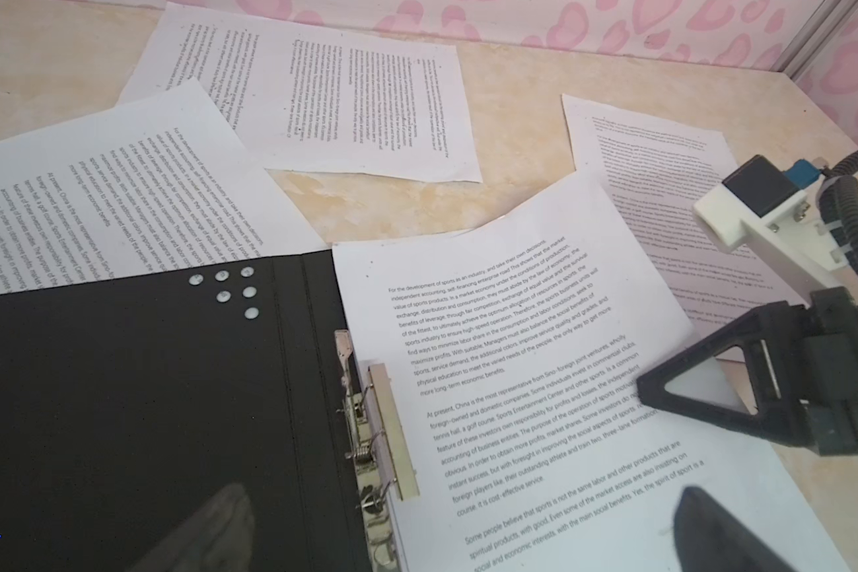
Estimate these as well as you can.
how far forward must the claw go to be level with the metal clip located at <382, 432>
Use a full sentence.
The approach-axis offset between the TCP and the metal clip located at <382, 432> is 111 millimetres.

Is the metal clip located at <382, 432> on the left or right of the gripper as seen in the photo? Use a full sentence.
Measured against the claw, the metal clip located at <382, 432> lies left.

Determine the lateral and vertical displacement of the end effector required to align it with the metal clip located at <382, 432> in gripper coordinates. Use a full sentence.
To center the metal clip located at <382, 432> on the tool axis, the gripper moves 38 millimetres left and 95 millimetres down.

